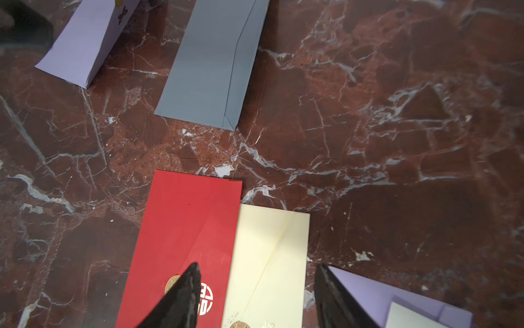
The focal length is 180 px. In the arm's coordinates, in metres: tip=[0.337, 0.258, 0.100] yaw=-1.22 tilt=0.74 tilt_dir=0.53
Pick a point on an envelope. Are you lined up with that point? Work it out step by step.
Envelope: at (264, 298)
Going straight down, the gripper lands at: (271, 246)
Offset right in the image: about -0.007 m
Offset up in the image: about -0.043 m
Image right, in the arm's axes = (cos(yaw), sin(yaw)) = (cos(-1.22), sin(-1.22)) = (0.344, -0.939)
Image up, in the arm's axes = (-sin(yaw), cos(yaw)) = (0.939, 0.344)
Move = offset right * image right + offset up * image up = -0.007 * (0.344, -0.939) + (-0.043) * (0.939, 0.344) = (-0.043, -0.008) m
Target = tip + move = (0.337, 0.258) + (-0.043, -0.008) = (0.294, 0.250) m
Distance to move = sqrt((-0.043)^2 + (-0.008)^2) = 0.044 m
Lined up (within 0.02 m)? 0.044 >= 0.02, so no
